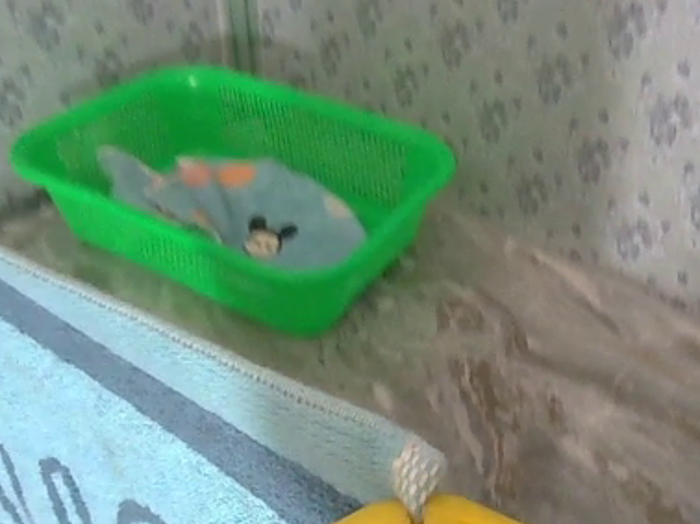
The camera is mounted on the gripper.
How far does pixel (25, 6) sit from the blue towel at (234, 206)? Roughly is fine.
It comes to 28 cm.
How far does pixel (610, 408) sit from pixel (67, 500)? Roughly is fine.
It comes to 48 cm.
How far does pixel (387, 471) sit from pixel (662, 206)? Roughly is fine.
It comes to 63 cm.
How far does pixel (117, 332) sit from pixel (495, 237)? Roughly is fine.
It comes to 65 cm.
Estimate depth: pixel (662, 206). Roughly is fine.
The depth is 65 cm.
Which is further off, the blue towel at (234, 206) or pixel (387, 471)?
I'd go with the blue towel at (234, 206).
